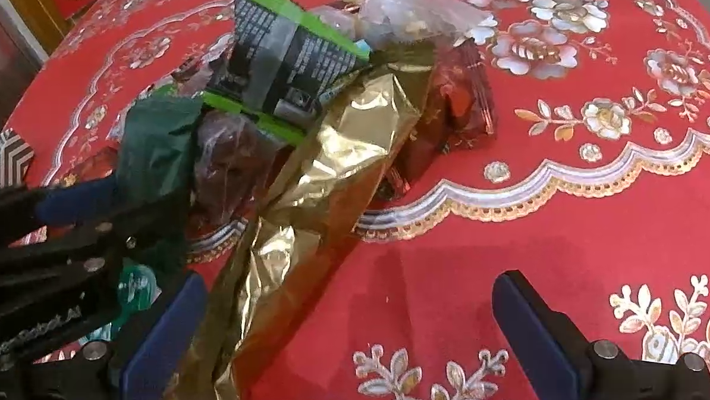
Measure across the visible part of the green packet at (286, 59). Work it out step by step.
Real size ≈ 5.2 cm
Edge pixels: (257, 123), (309, 12)
Size in pixels = √((309 − 257)² + (123 − 12)²) = 123 px
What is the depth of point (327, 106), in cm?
14.3
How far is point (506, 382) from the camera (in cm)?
10.6
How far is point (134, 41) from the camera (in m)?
0.34
